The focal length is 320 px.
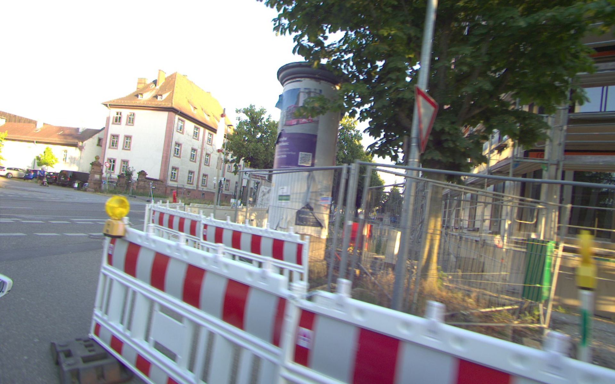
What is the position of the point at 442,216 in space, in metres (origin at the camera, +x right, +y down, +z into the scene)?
(2.30, 0.27, 5.43)

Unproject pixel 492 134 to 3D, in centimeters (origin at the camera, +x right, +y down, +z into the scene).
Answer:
(307, -106, 528)

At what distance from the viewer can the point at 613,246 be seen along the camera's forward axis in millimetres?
7469

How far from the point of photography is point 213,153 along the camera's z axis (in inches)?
2080

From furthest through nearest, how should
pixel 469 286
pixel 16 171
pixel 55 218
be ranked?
pixel 16 171, pixel 55 218, pixel 469 286

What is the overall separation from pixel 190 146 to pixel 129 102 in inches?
381

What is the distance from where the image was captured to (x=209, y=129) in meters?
50.6

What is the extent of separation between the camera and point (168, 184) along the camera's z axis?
43.2m

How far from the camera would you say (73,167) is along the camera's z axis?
45.9 meters

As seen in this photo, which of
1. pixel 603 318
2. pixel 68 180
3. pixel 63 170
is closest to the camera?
pixel 603 318

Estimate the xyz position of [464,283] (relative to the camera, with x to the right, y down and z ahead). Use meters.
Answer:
(4.71, 2.42, 9.55)

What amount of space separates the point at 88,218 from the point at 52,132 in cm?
5185

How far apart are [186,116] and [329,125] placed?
43086 millimetres

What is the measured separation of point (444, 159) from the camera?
16.8 feet

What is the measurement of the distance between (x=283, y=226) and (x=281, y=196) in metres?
0.61

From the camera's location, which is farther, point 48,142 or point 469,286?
point 48,142

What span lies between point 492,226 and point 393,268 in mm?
6564

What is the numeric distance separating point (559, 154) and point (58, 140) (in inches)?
2352

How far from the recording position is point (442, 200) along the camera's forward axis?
544 centimetres

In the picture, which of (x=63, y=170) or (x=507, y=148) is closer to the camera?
(x=507, y=148)

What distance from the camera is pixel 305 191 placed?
21.1 ft

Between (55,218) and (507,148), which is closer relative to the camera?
(55,218)

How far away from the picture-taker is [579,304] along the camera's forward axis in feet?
25.3
